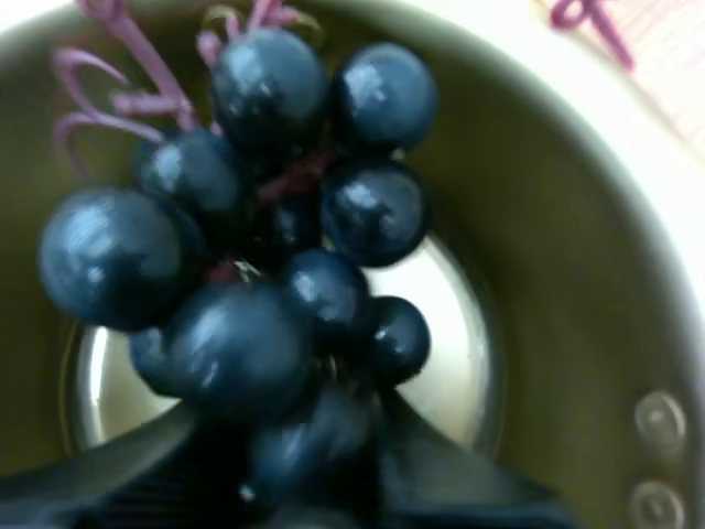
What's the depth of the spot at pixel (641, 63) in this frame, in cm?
15 cm from the camera.
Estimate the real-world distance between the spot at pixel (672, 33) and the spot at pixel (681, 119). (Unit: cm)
They're about 3 cm apart.
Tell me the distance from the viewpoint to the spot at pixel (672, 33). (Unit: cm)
About 15 cm.
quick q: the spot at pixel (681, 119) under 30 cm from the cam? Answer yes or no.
Yes
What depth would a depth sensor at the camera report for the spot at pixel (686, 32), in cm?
That's 15 cm.
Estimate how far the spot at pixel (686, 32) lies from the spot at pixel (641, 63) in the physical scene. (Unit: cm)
The distance is about 2 cm.
